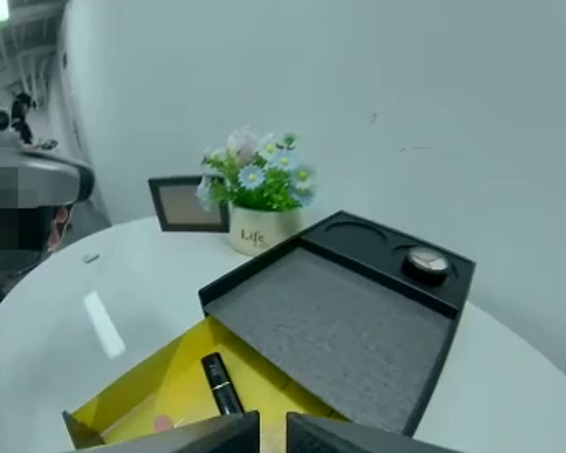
Question: Work out how far the spot at (48, 329) is from the open yellow box at (136, 410).
Answer: 21.7 cm

Question: Work out how far the spot at (88, 138) is from the dark tube at (222, 384).
Answer: 277.6 cm

Question: Work out how far the spot at (101, 409) is from the spot at (455, 338).
Answer: 40.1 cm

Question: Work out how far the spot at (381, 159) is from the spot at (207, 119).
Answer: 49.0 cm

Question: Give me the range from the camera to the spot at (207, 119).
Answer: 67.2 cm

Question: What's the depth of the spot at (88, 138) in this frame?
Answer: 204.6 cm

